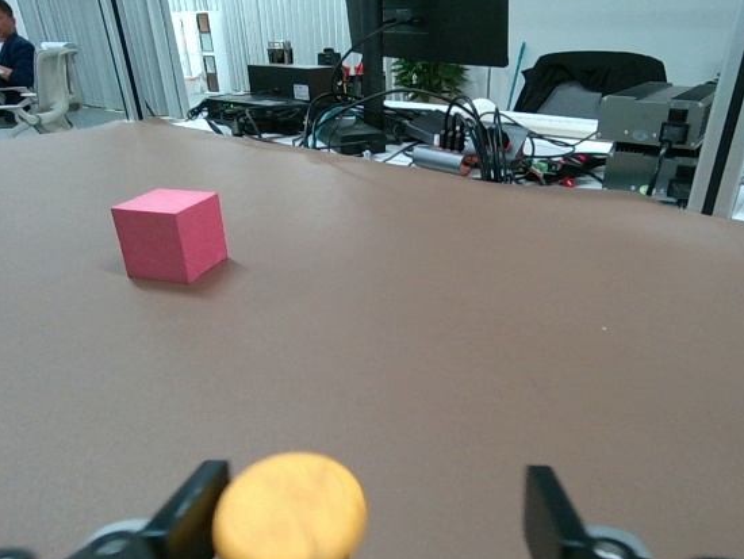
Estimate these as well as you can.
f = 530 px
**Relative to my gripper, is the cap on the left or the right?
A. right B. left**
B

